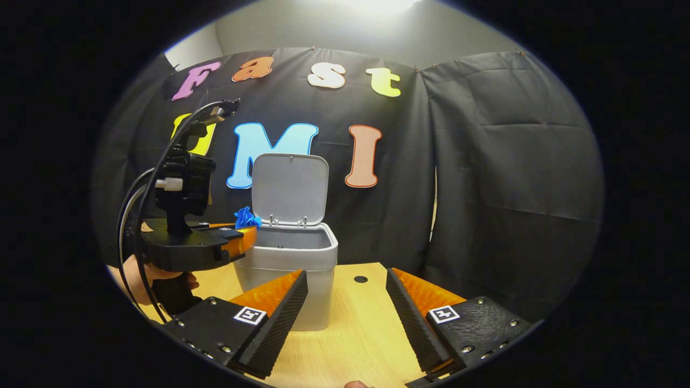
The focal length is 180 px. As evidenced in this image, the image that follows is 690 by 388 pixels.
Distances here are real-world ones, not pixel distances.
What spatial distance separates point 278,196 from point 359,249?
522mm

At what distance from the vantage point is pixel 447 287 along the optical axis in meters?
0.610

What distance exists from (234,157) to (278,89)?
391 mm

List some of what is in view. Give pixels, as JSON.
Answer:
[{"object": "table", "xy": [356, 333]}]

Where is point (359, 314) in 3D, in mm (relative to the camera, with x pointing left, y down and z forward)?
(-36, 376, 392)

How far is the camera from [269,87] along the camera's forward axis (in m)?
0.548

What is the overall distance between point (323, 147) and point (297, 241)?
410mm

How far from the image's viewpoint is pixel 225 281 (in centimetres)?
42.6

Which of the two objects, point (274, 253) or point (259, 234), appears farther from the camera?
point (259, 234)

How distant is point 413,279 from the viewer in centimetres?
11.8

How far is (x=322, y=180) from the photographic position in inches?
16.87

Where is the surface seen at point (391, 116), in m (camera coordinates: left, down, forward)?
(-0.215, -0.461, 0.725)

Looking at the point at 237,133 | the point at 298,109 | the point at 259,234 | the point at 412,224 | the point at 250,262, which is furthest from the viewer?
the point at 412,224

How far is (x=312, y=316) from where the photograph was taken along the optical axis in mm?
292

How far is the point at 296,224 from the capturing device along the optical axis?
444 mm

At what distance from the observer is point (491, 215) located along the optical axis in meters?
0.497

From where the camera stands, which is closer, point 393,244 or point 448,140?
point 448,140

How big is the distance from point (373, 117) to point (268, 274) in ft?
2.540
